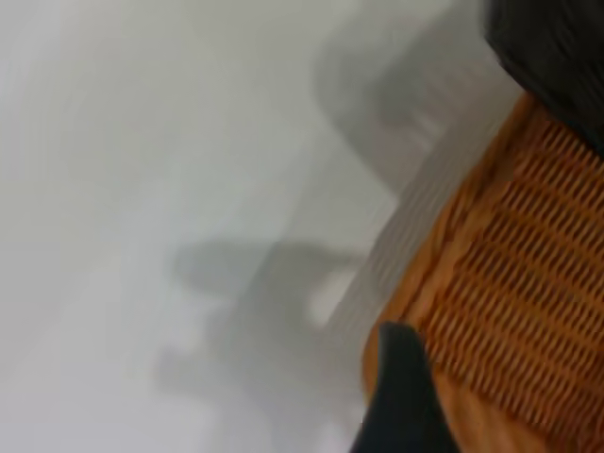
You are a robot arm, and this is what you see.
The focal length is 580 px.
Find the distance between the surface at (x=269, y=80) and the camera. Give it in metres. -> 0.371 m
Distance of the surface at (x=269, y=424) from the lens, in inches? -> 14.2 in
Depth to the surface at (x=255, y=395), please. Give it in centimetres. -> 36.0 cm
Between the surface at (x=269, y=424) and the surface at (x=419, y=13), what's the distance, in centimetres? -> 27.9 cm
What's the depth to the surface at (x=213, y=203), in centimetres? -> 36.5 cm
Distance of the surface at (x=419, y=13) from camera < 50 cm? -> yes
